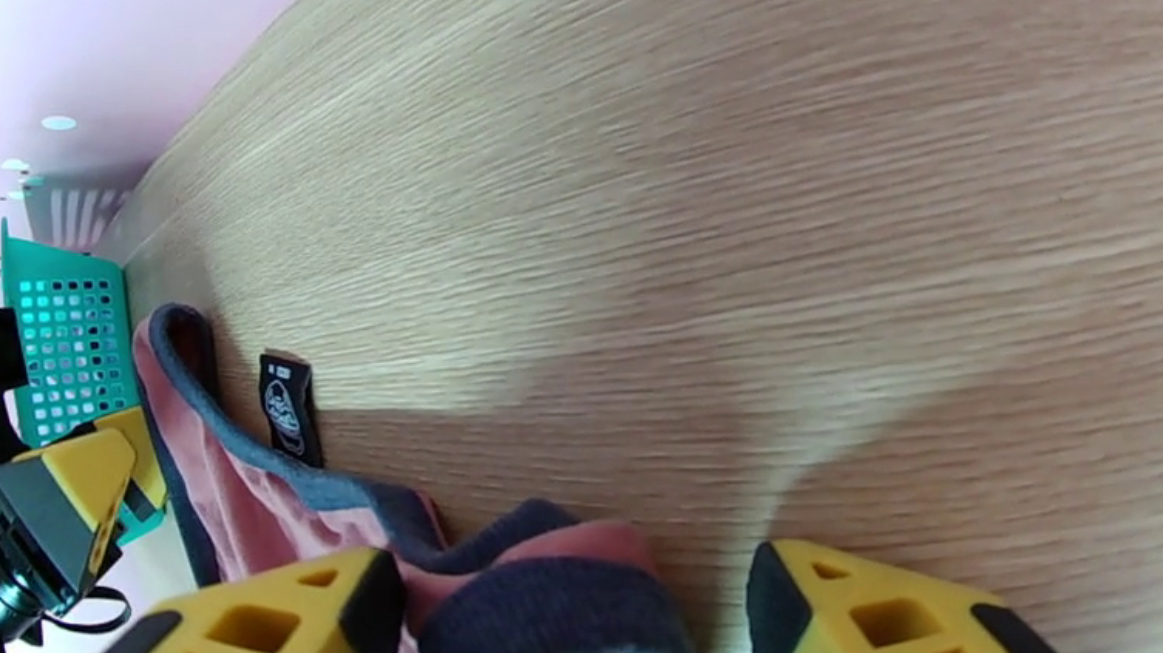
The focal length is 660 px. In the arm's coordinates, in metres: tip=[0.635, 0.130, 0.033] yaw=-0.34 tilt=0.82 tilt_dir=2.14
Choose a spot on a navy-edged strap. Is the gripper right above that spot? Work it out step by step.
Navy-edged strap: at (530, 616)
Going straight down, the gripper lands at: (579, 580)
Offset right in the picture ≈ 0.002 m
Offset up in the picture ≈ 0.000 m
Picture right, in the arm's axes = (cos(yaw), sin(yaw)) = (cos(-0.34), sin(-0.34)) = (0.943, -0.333)
Picture up, in the arm's axes = (-sin(yaw), cos(yaw)) = (0.333, 0.943)
Move = offset right × picture right + offset up × picture up = 0.002 × (0.943, -0.333) + 0.000 × (0.333, 0.943) = (0.002, -0.001) m
Goal = tip + move = (0.635, 0.130) + (0.002, -0.001) = (0.637, 0.129) m
Distance to move = √(0.002² + (-0.001)²) = 0.002 m
Lined up (within 0.02 m)? 0.002 < 0.02, so yes
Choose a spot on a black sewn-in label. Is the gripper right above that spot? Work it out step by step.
Black sewn-in label: at (284, 382)
Going straight down, the gripper lands at: (579, 580)
Offset right in the picture ≈ -0.133 m
Offset up in the picture ≈ 0.009 m
Picture right, in the arm's axes = (cos(yaw), sin(yaw)) = (cos(-0.34), sin(-0.34)) = (0.943, -0.333)
Picture up, in the arm's axes = (-sin(yaw), cos(yaw)) = (0.333, 0.943)
Move = offset right × picture right + offset up × picture up = -0.133 × (0.943, -0.333) + 0.009 × (0.333, 0.943) = (-0.122, 0.053) m
Goal = tip + move = (0.635, 0.130) + (-0.122, 0.053) = (0.513, 0.183) m
Distance to move = √((-0.122)² + 0.053²) = 0.133 m
Lined up (within 0.02 m)? 0.133 ≥ 0.02, so no
